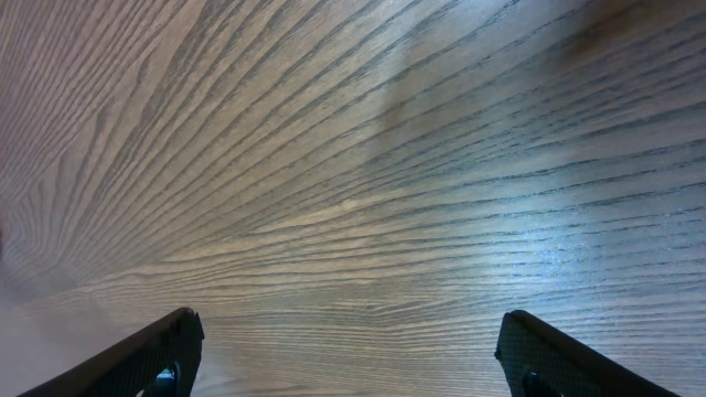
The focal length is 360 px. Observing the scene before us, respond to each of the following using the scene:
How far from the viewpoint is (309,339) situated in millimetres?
283

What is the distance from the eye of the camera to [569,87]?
0.394 feet

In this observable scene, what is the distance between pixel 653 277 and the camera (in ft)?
0.461

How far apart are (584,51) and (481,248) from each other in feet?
0.299

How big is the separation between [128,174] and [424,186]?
233 mm

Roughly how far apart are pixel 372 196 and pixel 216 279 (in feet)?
0.601

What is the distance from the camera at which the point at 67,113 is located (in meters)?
0.266

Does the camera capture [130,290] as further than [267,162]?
Yes

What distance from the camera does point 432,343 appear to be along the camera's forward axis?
0.219 m

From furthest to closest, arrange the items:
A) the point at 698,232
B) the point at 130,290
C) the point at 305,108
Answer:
the point at 130,290, the point at 305,108, the point at 698,232

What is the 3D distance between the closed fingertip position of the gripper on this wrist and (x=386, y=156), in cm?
9.1

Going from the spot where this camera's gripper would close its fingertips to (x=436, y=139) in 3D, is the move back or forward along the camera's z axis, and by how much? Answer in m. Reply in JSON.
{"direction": "forward", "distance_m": 0.056}

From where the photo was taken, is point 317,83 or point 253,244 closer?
point 317,83

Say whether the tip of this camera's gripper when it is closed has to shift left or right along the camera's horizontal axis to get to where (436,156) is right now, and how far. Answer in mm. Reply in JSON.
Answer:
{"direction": "right", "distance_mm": 38}

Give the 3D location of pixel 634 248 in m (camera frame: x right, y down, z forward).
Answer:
(0.111, 0.020, 0.138)

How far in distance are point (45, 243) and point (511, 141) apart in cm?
54.7

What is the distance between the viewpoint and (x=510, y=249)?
16.3 cm

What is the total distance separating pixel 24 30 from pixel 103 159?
3.72 inches

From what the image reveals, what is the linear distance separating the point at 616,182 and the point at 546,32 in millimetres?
60

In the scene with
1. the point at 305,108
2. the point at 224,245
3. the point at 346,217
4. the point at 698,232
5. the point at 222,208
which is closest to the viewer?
the point at 698,232

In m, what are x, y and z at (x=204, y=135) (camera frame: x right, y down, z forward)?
(-0.086, -0.037, 0.212)

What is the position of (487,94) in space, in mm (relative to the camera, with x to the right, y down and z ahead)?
(51, -38, 133)

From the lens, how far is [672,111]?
0.111 m

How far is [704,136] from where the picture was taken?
111 mm

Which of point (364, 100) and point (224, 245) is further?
point (224, 245)

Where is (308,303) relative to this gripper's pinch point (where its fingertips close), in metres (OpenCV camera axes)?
(-0.030, 0.042, 0.162)

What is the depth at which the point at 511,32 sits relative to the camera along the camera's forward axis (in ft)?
0.391
